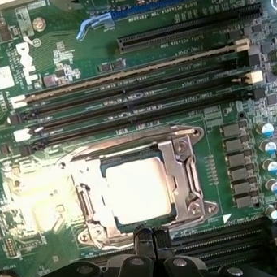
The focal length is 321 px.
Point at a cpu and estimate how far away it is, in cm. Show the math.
Position in the image: (138, 190)
Endpoints: (132, 160), (144, 220)
Size in the image = sqrt((144 - 132)^2 + (220 - 160)^2) = 61 px
Physical size ≈ 4.3 cm
Distance from the camera = focal length * physical size / size in the image = 321 * 4.3 / 61 = 22.6 cm
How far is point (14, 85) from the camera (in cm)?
20.9
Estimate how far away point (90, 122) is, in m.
0.21
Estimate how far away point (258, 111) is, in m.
0.21
